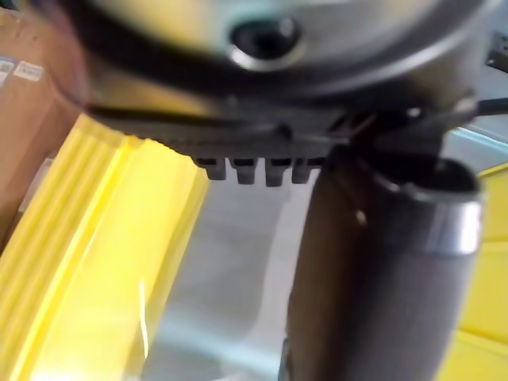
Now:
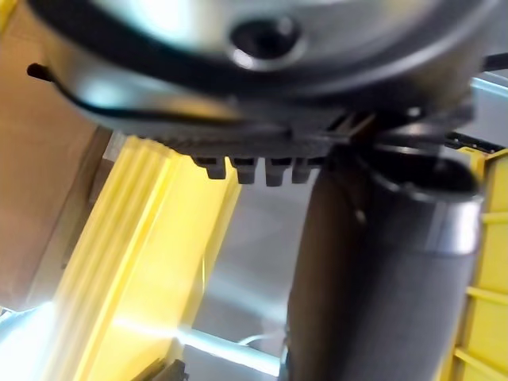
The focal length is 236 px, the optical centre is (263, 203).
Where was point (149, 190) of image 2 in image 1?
[55, 302]
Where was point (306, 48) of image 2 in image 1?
moved
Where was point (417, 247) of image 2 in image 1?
on the gripper
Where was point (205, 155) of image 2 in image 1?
on the gripper
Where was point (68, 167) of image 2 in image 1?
out of view
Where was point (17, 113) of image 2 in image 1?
out of view
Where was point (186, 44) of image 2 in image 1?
moved
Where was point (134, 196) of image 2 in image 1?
[37, 310]
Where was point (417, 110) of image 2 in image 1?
on the gripper
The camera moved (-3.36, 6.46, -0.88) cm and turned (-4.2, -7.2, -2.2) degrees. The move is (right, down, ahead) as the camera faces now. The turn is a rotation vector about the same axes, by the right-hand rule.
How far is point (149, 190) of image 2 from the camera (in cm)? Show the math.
Same point in image 1: (55, 302)
Lens distortion: small
Without the rotation = (55, 302) rotated by (4.2, 7.2, 2.2) degrees = (104, 268)
Shift in y = 268 − 190 = 78 px
Pixels from centre = 268 − 203 = 65 px
Depth = (focal length × move down − pixels from centre × move ahead) / shift = (236 × 6.46 − 65 × (-0.88)) / 78 = (1524.56 − (-57.2)) / 78 = 1581.76 / 78 = 20.3 cm
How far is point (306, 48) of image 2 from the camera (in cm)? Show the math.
Same point in image 1: it moved, so can't triangulate
Estimated depth ≈ 4.6 cm
